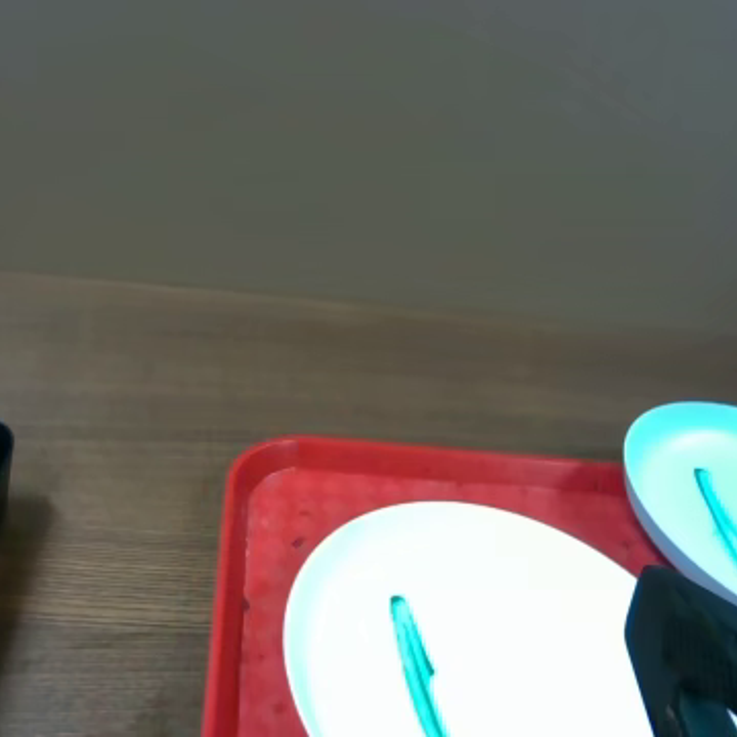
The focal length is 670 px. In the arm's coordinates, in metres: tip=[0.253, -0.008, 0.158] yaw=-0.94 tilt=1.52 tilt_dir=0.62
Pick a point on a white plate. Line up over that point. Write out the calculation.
White plate: pixel (504, 617)
Where the gripper would land: below the image
Gap right in the image ≈ 0.121 m
Gap up in the image ≈ 0.151 m
Image right, in the arm's axes = (cos(yaw), sin(yaw)) = (cos(-0.94), sin(-0.94)) = (0.590, -0.808)
Image up, in the arm's axes = (-sin(yaw), cos(yaw)) = (0.808, 0.590)
Move = gap right × image right + gap up × image up = 0.121 × (0.590, -0.808) + 0.151 × (0.808, 0.590) = (0.193, -0.009) m
Goal = tip + move = (0.253, -0.008) + (0.193, -0.009) = (0.446, -0.017) m
Length of the move = √(0.193² + (-0.009)²) = 0.193 m
Lined up to begin with (within 0.02 m)? 0.193 ≥ 0.02, so no
